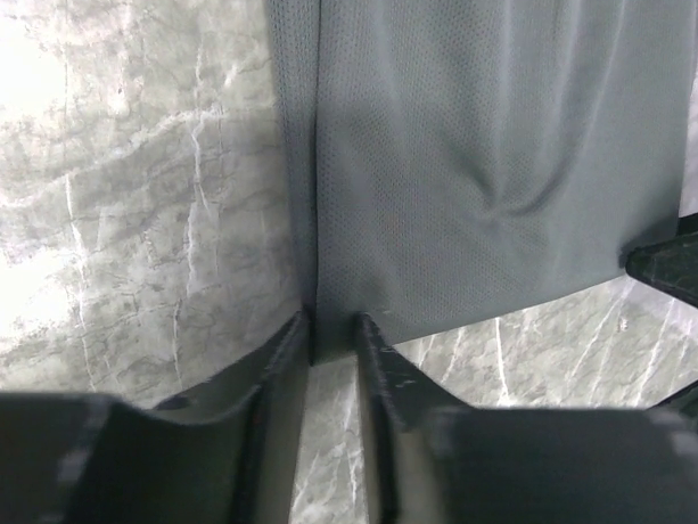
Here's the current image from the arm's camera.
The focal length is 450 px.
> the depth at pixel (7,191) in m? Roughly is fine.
0.11 m.
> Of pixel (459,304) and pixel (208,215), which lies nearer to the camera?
Pixel (208,215).
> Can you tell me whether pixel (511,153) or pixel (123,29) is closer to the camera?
Pixel (123,29).
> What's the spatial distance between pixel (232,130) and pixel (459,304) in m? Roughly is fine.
0.11 m.
